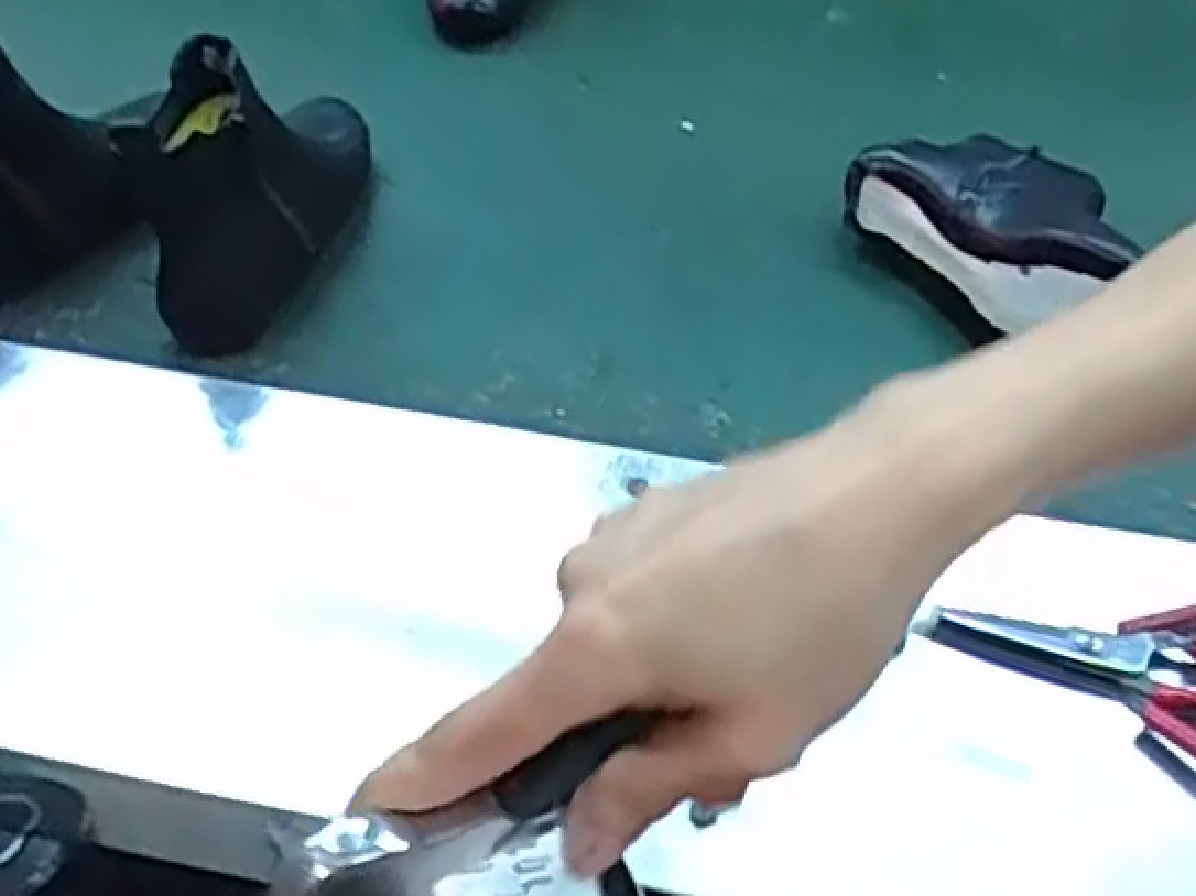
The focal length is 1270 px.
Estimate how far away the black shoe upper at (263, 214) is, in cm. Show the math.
Edge pixels: (339, 97), (186, 353)
Physical size ≈ 17.9 cm
Size in pixels = sqrt((339 - 186)^2 + (353 - 97)^2) = 298 px
Depth = focal length * physical size / size in pixels = 1270 * 17.9 / 298 = 76.3 cm
